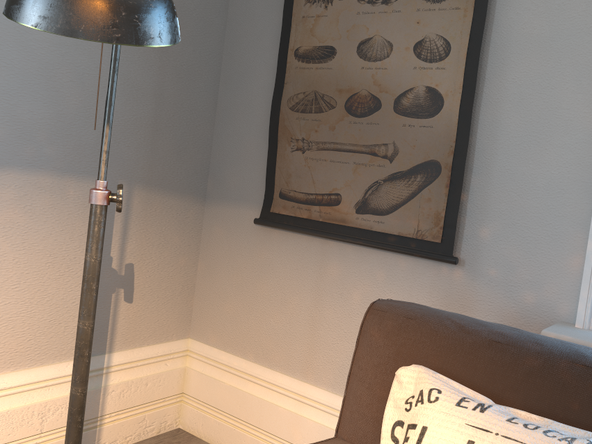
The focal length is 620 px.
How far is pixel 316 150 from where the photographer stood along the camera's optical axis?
2.13 m

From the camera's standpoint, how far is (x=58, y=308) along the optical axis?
2.04 meters

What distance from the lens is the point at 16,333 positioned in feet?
6.33

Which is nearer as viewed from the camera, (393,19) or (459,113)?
(459,113)

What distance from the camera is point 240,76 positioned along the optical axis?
7.85 ft

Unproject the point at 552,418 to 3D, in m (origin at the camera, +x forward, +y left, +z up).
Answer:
(1.11, -0.45, -0.35)

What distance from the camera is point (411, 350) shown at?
1.29 meters

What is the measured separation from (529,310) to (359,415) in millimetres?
679

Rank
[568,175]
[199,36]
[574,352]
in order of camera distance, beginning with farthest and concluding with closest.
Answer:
[199,36] → [568,175] → [574,352]

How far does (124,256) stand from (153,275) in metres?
0.17

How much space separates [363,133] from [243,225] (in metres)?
0.64

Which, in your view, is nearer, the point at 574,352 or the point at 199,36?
the point at 574,352

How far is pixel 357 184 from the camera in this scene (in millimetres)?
2035

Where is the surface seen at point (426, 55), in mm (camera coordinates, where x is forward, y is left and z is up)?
(1880, -399, 511)

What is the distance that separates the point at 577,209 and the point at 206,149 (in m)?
1.39

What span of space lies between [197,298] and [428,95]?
1.24 m

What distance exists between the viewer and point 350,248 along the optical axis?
209 centimetres

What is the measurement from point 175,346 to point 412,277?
1042 millimetres

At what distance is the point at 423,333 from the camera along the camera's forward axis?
1.29m

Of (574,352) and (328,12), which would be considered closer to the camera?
(574,352)

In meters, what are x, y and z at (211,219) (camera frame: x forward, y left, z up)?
(2.48, 0.34, 0.01)

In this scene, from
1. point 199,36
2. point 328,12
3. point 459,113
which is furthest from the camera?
point 199,36

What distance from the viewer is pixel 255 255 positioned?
2338 millimetres
